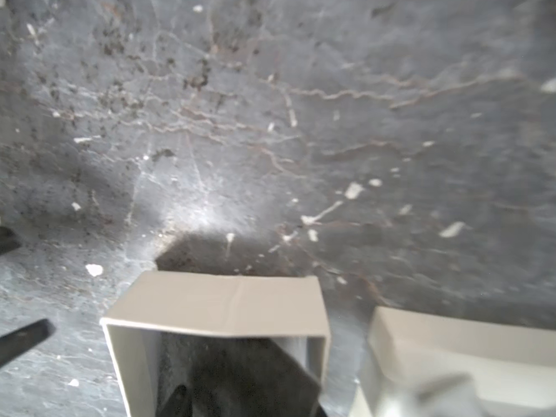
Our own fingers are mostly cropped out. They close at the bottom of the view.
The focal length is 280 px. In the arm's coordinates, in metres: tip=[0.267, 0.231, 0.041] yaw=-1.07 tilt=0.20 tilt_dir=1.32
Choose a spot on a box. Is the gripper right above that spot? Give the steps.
Box: pixel (178, 303)
Going straight down, the gripper lands at: (268, 337)
Offset right in the picture ≈ -0.030 m
Offset up in the picture ≈ 0.027 m
Picture right, in the arm's axes = (cos(yaw), sin(yaw)) = (cos(-1.07), sin(-1.07)) = (0.480, -0.877)
Picture up, in the arm's axes = (-sin(yaw), cos(yaw)) = (0.877, 0.480)
Move = offset right × picture right + offset up × picture up = -0.030 × (0.480, -0.877) + 0.027 × (0.877, 0.480) = (0.009, 0.039) m
Target = tip + move = (0.267, 0.231) + (0.009, 0.039) = (0.276, 0.270) m
Distance to move = √(0.009² + 0.039²) = 0.040 m
Lined up (within 0.02 m)? 0.040 ≥ 0.02, so no
